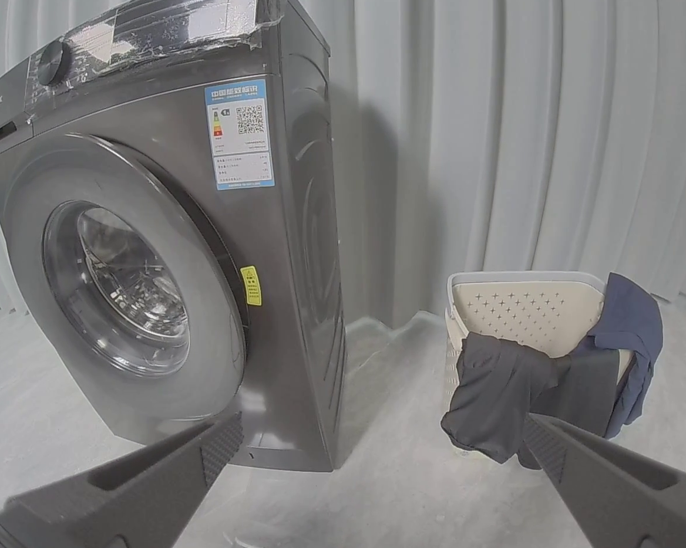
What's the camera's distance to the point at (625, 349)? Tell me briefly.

I'd say 39.1 centimetres.

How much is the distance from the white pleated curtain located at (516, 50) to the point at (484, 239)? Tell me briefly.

My estimate is 57.7 centimetres.

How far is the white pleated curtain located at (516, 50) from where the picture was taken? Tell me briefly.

Looks like 64.0 centimetres.

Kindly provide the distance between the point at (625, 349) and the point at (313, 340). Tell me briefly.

53.4 centimetres

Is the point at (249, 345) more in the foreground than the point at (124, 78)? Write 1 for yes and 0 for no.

0

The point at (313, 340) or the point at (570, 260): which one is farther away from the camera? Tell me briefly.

The point at (570, 260) is further away.

